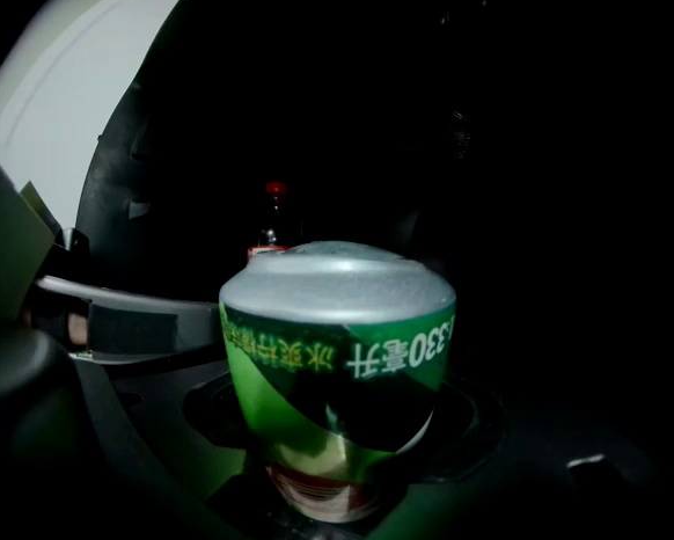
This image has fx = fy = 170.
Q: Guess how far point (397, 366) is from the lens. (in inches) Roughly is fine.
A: 3
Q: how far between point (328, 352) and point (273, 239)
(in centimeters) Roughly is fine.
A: 15
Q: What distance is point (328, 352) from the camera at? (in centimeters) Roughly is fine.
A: 6
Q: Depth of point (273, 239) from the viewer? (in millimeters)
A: 178
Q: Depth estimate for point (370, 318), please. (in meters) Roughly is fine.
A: 0.07
